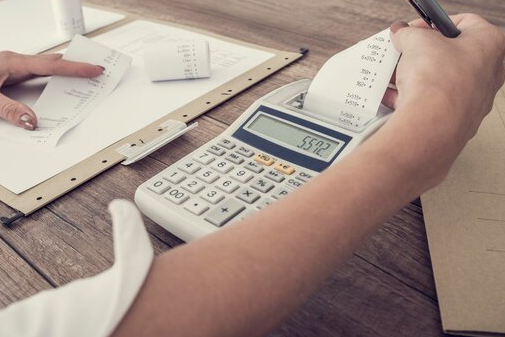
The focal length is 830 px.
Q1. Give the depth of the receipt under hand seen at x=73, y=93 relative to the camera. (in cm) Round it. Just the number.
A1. 75

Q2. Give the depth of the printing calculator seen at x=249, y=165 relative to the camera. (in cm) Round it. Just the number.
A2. 61

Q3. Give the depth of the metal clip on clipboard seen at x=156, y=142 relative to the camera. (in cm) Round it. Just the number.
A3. 67

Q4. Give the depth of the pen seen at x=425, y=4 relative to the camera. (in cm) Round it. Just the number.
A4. 60

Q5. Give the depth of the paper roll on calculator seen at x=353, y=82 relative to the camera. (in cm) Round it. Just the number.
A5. 62

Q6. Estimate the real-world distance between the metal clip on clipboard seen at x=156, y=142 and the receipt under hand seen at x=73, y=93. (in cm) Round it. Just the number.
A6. 12

